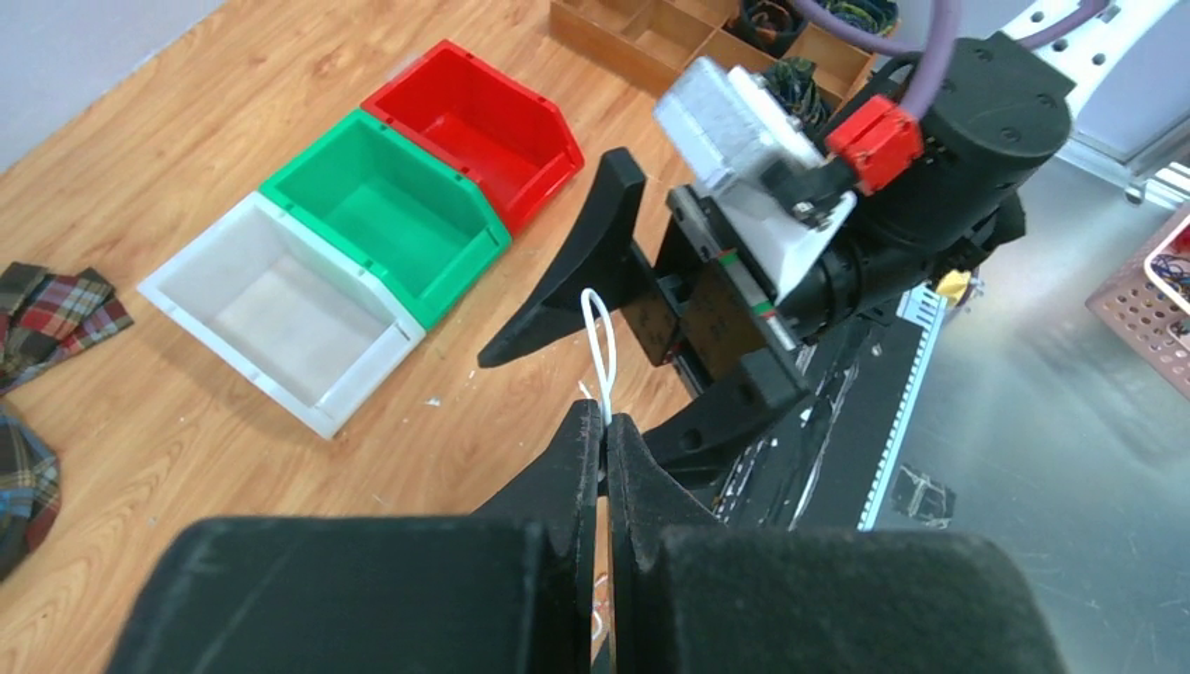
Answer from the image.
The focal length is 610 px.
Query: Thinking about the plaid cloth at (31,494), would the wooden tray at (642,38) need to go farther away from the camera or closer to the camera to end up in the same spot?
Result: closer
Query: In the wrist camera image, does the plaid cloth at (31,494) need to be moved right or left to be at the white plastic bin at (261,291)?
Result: right
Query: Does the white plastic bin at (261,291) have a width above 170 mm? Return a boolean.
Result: false
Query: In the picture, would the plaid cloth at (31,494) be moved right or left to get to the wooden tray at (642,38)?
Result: right
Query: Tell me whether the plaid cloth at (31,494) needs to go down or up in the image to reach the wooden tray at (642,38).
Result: up
